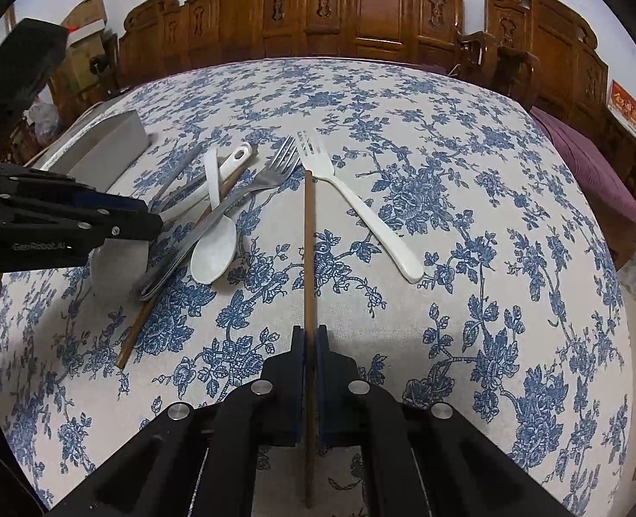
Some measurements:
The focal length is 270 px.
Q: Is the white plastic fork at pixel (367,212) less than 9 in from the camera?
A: yes
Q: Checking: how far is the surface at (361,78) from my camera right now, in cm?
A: approximately 37.0 cm
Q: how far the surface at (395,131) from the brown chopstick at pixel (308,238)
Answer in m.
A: approximately 0.172 m
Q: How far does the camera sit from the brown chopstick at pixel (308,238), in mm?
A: approximately 163 mm
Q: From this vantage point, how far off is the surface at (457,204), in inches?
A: approximately 7.2 in
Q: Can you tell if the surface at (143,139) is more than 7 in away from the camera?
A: yes
